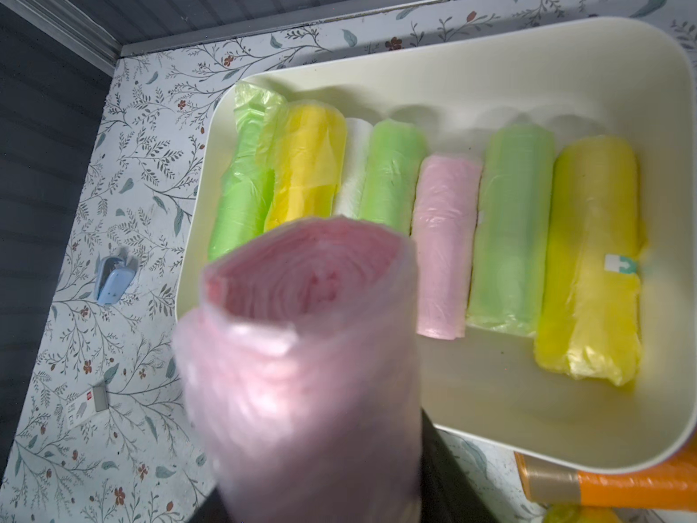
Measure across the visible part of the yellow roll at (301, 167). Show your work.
True size ≈ 5.7 cm
Endpoints: (272, 164), (341, 173)
Size in pixels = √((341 - 272)² + (173 - 164)²) = 70 px
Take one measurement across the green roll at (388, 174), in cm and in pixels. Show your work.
True size ≈ 4.4 cm
Endpoints: (366, 170), (417, 181)
Size in pixels = √((417 - 366)² + (181 - 170)²) = 52 px
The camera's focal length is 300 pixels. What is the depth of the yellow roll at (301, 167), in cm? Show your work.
Distance from the camera = focal length × true size / size in pixels = 300 × 5.7 / 70 = 24.4 cm
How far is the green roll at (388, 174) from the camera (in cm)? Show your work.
Distance from the camera = focal length × true size / size in pixels = 300 × 4.4 / 52 = 25.4 cm
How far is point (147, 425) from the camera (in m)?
0.365
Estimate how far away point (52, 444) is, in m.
0.416
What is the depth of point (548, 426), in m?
0.203
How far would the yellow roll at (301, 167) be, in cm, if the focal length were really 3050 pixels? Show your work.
Distance from the camera = focal length × true size / size in pixels = 3050 × 5.7 / 70 = 248.4 cm
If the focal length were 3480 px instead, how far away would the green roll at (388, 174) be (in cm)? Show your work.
Distance from the camera = focal length × true size / size in pixels = 3480 × 4.4 / 52 = 294.5 cm
